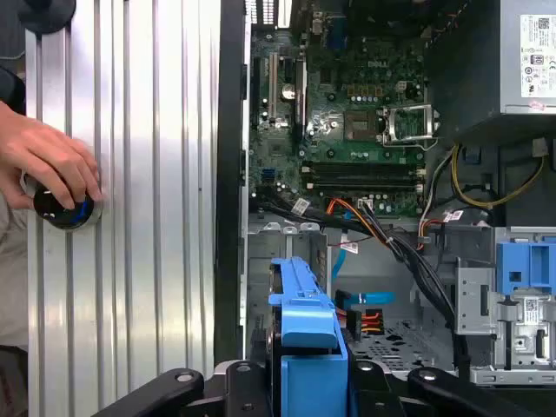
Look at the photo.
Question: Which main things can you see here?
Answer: a hand, a ribbed metal surface, an open computer, cables and a gripper

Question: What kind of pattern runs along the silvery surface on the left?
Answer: long parallel ridges

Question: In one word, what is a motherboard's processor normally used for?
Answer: computing

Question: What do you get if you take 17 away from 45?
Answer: Taking 17 away from 45 leaves 28.

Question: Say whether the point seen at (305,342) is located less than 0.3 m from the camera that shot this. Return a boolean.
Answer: true

